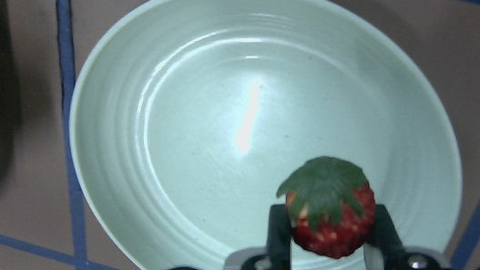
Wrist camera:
[request] Is the strawberry at (327, 207) to the right of the mint-green plate at (201, 136) or to the left of it, in the image?
[reply] Right.
[request] Destination is the mint-green plate at (201, 136). Moving the strawberry at (327, 207) there: closer to the camera or farther from the camera?
[reply] Farther.
[request] Moving the strawberry at (327, 207) toward the mint-green plate at (201, 136): up or down, as seen in the picture?
[reply] Up.
